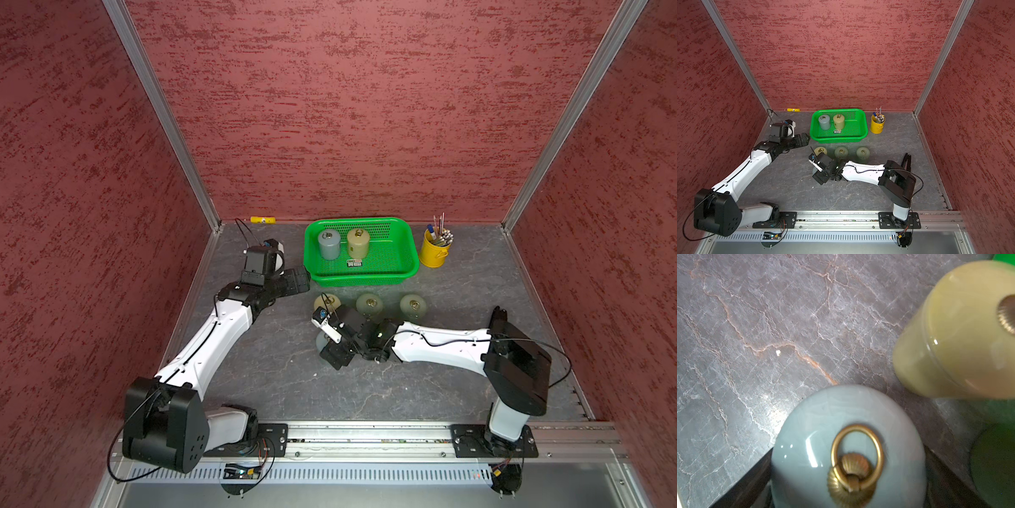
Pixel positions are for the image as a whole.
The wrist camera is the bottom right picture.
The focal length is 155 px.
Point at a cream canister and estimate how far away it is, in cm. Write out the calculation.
Pixel: (974, 339)
Edge pixels: (979, 261), (979, 398)
Apparent size = 398 − 261 = 137 px
True size ≈ 7.7 cm
Distance = focal length × true size / apparent size = 155 × 7.7 / 137 = 8.7 cm
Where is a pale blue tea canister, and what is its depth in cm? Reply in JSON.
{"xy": [843, 446], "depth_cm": 6.5}
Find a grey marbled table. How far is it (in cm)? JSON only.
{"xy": [747, 315], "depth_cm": 19.1}
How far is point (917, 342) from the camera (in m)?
0.102
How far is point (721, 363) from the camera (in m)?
0.181
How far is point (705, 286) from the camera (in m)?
0.201
